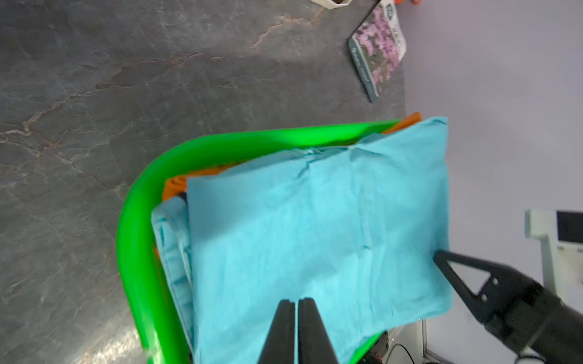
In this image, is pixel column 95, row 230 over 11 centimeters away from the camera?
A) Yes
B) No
A) Yes
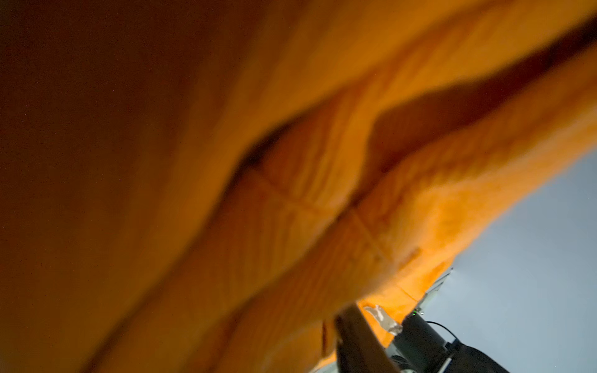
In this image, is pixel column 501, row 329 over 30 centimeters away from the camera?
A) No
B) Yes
B) Yes
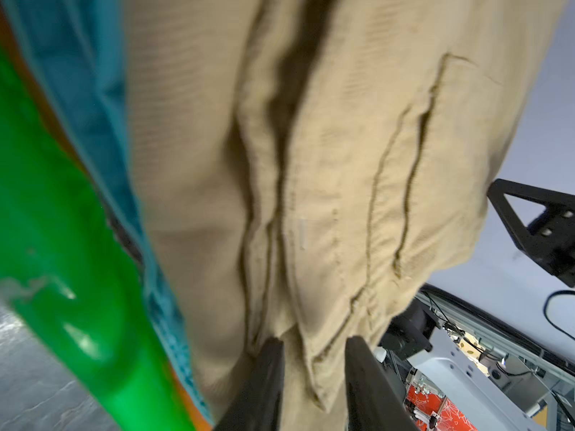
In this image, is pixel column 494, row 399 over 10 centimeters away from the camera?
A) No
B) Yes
B) Yes
